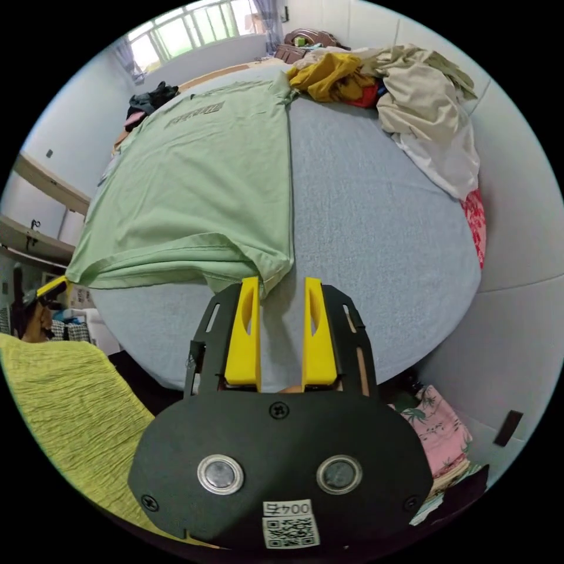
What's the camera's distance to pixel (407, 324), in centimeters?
The distance between the lens and pixel (407, 324) is 24.5 cm.
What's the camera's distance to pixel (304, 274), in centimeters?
The distance between the lens and pixel (304, 274) is 26.1 cm.
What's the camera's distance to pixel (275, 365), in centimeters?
The distance between the lens and pixel (275, 365) is 24.6 cm.
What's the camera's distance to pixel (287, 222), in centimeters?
The distance between the lens and pixel (287, 222) is 27.2 cm.
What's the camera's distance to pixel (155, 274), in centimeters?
The distance between the lens and pixel (155, 274) is 26.3 cm.
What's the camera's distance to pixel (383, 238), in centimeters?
The distance between the lens and pixel (383, 238) is 26.6 cm.
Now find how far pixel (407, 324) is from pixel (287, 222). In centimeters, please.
The estimated distance from pixel (407, 324) to pixel (287, 222) is 28.3 cm.
